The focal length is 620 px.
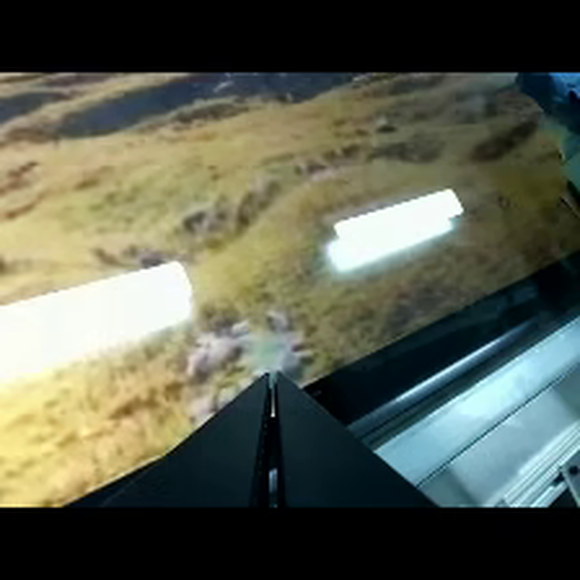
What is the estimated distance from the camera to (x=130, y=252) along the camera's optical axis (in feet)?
1.395

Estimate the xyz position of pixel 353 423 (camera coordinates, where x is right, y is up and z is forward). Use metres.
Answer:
(0.065, -0.096, 0.485)

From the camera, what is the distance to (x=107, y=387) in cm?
38.5

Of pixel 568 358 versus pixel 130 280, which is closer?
pixel 130 280

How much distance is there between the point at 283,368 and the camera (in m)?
0.463

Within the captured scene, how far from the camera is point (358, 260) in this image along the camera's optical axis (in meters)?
0.544

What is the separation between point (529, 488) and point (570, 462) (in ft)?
0.204

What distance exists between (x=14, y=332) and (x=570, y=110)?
71.1 cm

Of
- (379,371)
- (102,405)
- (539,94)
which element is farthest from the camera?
(539,94)

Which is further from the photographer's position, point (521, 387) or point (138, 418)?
point (521, 387)

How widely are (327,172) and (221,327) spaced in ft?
0.649

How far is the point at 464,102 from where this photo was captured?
723 mm

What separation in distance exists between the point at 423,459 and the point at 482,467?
69 millimetres

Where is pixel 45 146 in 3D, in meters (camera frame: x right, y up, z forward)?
(-0.151, 0.103, 0.418)

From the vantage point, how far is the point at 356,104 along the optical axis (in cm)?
61.6

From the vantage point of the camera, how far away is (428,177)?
0.641 meters

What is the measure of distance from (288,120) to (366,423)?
27.3cm

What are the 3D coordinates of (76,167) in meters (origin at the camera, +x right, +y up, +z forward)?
(-0.133, 0.091, 0.426)

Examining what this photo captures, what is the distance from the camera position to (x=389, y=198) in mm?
597

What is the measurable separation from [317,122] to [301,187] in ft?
0.260

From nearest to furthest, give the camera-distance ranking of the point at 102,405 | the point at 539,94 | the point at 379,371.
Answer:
1. the point at 102,405
2. the point at 379,371
3. the point at 539,94

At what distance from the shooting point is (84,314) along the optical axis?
15.43 inches

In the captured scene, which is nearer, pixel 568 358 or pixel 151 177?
pixel 151 177
